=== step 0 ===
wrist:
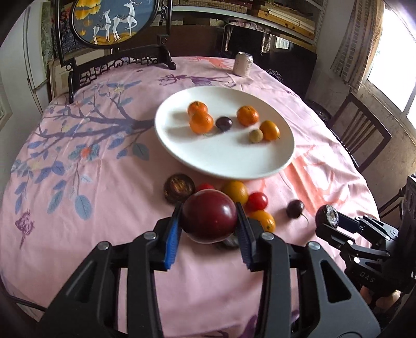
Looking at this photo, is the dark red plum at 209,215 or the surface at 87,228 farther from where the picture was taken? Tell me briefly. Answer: That's the surface at 87,228.
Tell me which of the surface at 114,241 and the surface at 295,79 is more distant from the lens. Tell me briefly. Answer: The surface at 295,79 sits farther back.
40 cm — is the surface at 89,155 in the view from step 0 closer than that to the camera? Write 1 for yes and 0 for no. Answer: 1
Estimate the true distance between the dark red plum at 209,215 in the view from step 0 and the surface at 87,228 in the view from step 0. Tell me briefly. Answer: The distance is about 17.7 cm.
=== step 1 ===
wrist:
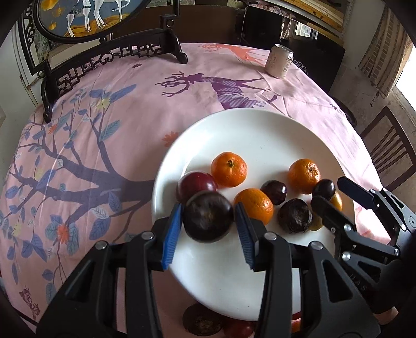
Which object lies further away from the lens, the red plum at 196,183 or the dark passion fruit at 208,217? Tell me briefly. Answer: The red plum is further away.
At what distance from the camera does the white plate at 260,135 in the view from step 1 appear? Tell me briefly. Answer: The camera is 21.5 cm from the white plate at 260,135 in the view from step 1.
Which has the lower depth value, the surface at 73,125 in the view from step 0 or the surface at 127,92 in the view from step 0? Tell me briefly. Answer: The surface at 73,125 in the view from step 0 is closest.
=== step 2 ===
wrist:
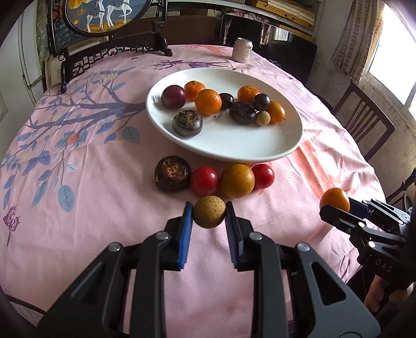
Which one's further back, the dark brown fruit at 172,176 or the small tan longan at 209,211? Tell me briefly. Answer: The dark brown fruit, I'd say.
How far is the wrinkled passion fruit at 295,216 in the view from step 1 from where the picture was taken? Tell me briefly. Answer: I'd say 14.4 cm.
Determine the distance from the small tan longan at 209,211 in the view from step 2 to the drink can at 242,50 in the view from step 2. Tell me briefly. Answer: About 55.0 cm, straight-line.
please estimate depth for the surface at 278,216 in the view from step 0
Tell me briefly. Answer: The surface at 278,216 in the view from step 0 sits about 20.3 cm away.
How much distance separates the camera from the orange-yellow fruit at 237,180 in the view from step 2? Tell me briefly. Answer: The camera is 15.1 cm from the orange-yellow fruit at 237,180 in the view from step 2.
